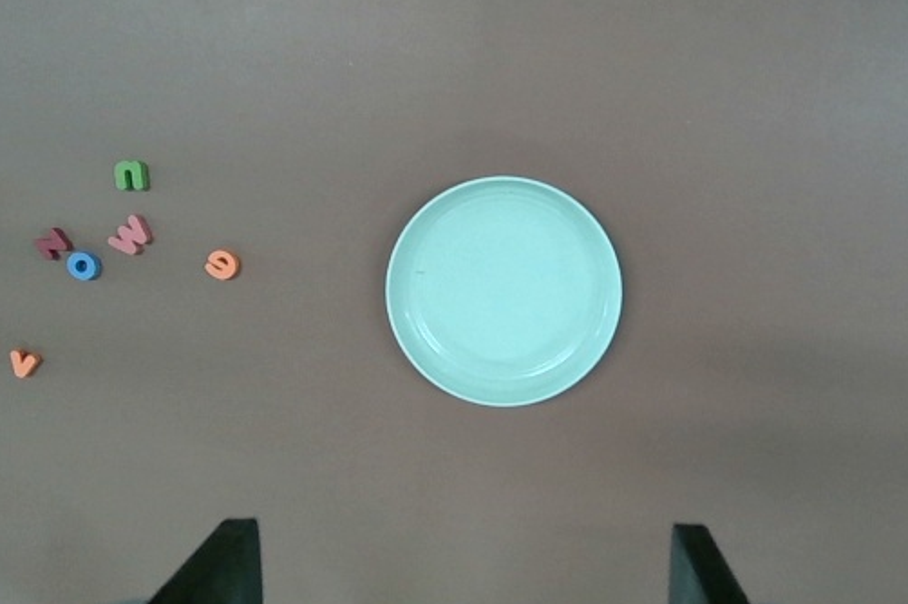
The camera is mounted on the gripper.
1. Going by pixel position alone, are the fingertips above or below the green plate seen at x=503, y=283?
Below.
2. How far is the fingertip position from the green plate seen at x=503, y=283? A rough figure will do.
0.45 m.
